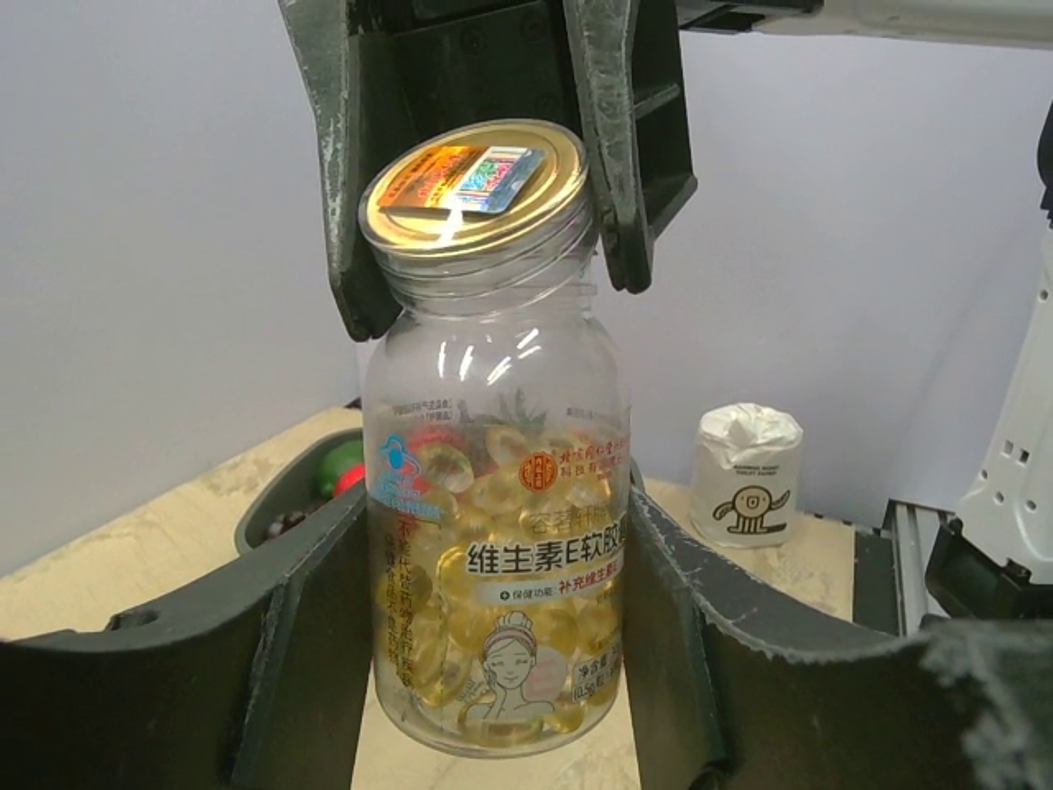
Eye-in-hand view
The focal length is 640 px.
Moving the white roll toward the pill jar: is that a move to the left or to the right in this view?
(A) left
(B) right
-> (A) left
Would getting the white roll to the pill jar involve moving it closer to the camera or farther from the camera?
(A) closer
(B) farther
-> (A) closer
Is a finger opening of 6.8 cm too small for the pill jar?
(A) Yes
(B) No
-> (B) No
